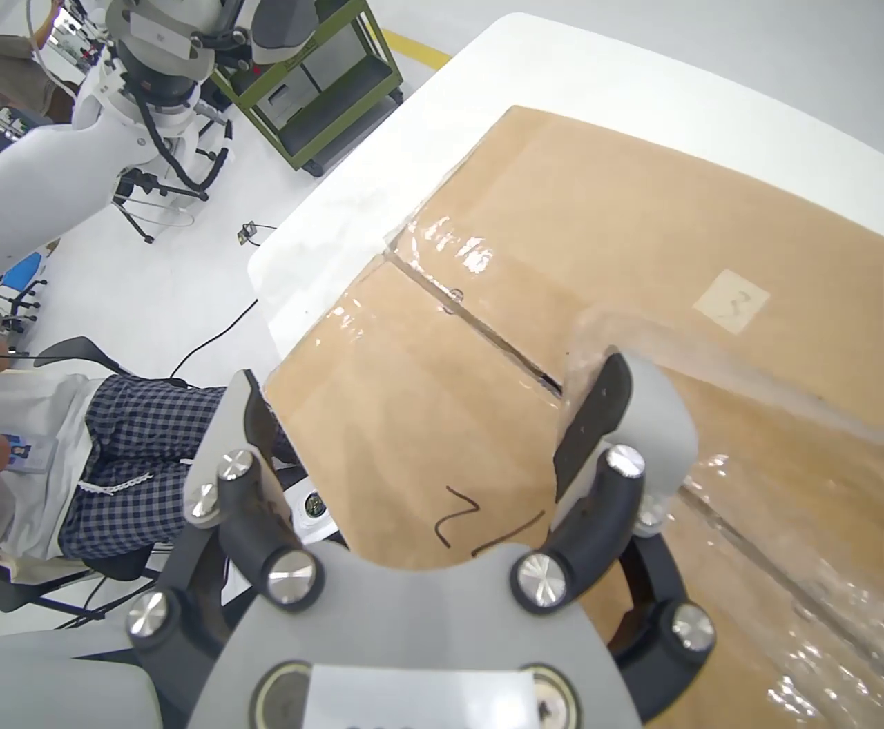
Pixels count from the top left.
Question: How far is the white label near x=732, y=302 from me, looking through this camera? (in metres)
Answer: 0.118

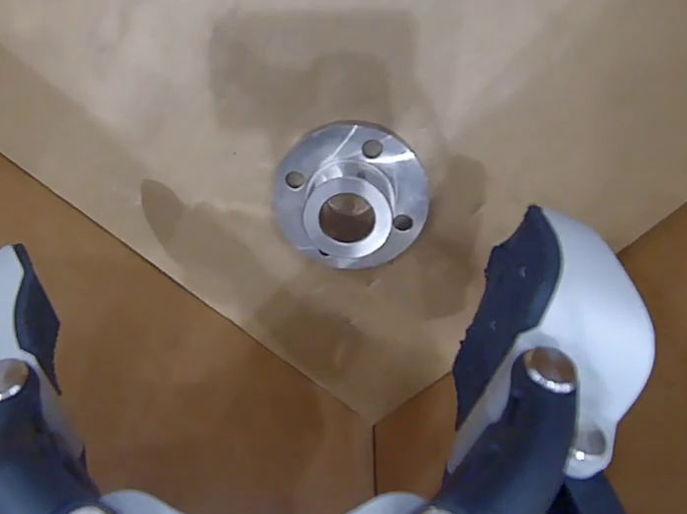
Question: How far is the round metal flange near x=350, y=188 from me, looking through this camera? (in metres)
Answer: 0.165

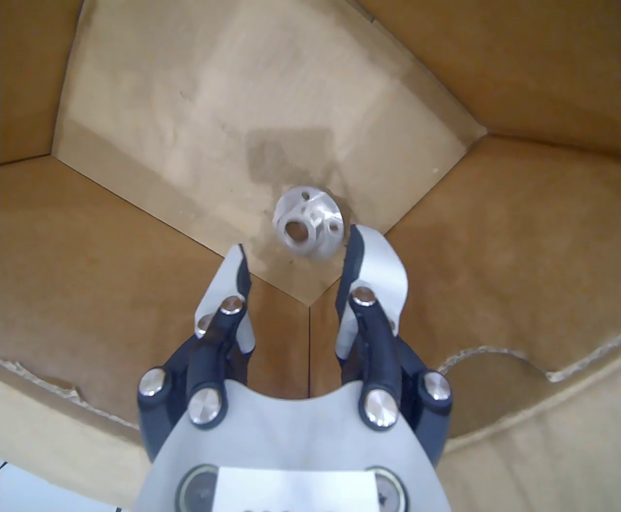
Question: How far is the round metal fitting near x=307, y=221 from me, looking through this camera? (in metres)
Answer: 0.180

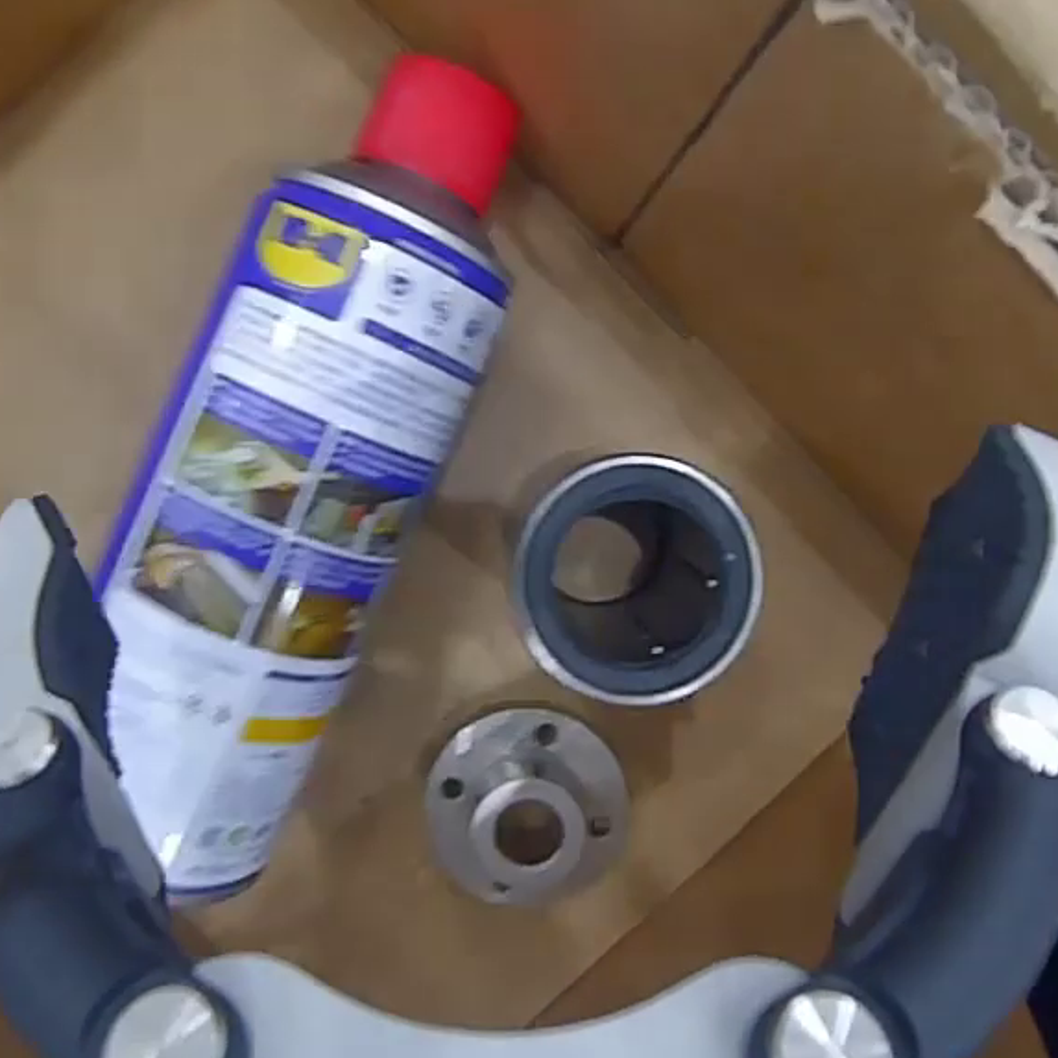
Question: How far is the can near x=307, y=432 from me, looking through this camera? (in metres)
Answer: 0.182

